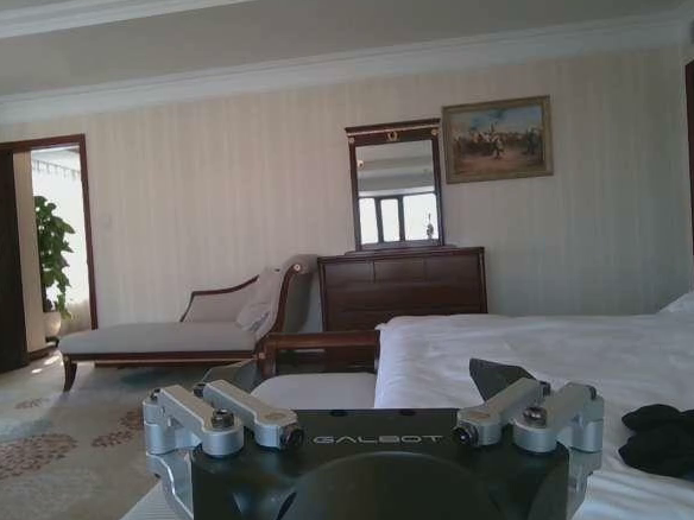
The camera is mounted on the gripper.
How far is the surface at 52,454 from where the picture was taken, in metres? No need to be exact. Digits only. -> 2.23
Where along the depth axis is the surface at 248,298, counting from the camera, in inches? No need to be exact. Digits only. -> 147
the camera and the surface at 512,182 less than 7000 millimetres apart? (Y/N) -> Y
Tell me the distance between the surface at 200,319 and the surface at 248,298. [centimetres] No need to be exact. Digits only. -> 46
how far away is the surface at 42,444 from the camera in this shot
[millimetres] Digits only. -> 2359
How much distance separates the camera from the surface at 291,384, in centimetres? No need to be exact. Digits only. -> 165
